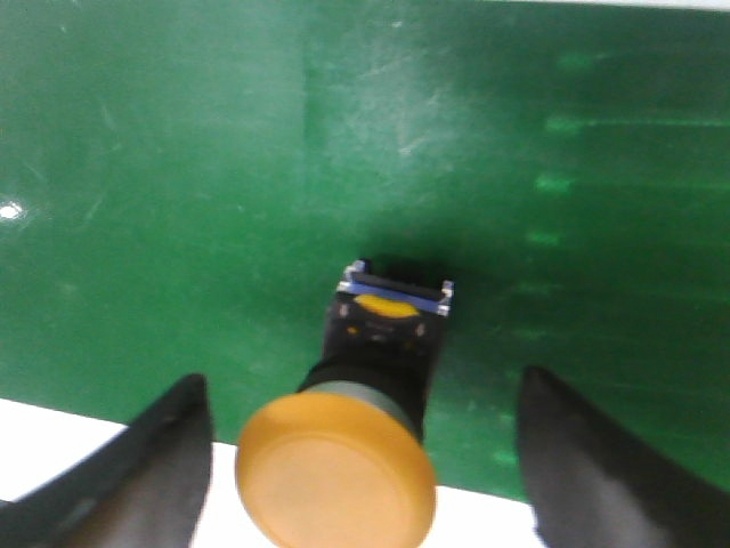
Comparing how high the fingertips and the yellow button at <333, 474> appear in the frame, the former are higher.
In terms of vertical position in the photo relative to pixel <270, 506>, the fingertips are further up.
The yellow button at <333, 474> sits 1.7 centimetres from the gripper's fingertips.
